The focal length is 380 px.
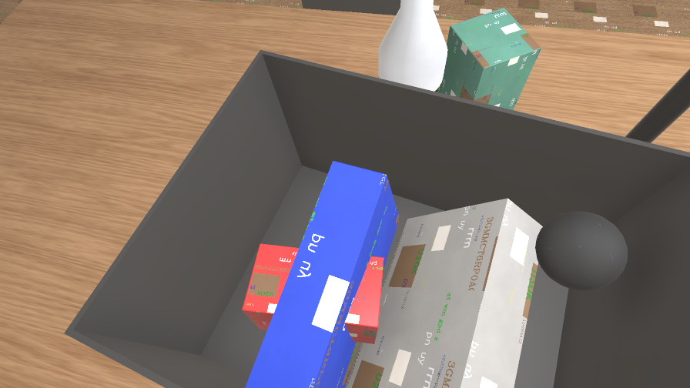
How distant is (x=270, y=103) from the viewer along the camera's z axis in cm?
43.5

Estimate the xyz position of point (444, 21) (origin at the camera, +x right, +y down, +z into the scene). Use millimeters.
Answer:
(186, -323, 704)

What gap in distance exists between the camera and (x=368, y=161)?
1.608ft

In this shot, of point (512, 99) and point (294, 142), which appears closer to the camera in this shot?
point (512, 99)

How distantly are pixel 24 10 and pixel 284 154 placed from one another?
0.795 metres

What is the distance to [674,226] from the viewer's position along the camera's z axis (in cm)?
29.6

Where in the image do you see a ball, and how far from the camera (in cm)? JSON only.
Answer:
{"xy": [581, 250], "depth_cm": 30.8}

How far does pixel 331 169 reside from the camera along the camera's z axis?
0.355 meters

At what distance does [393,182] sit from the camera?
0.513 metres

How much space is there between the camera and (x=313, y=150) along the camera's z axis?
0.523m

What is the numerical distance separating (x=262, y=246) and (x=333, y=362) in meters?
0.129

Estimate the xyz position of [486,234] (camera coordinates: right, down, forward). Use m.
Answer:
(0.133, 0.038, 0.354)

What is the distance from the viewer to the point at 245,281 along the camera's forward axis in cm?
50.2

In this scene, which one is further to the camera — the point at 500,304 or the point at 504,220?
the point at 504,220

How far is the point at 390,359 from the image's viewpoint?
368 millimetres

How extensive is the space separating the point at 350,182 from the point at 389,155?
12.8 cm

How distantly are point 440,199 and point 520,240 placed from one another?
0.155 metres

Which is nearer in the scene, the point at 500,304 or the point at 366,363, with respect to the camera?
the point at 500,304
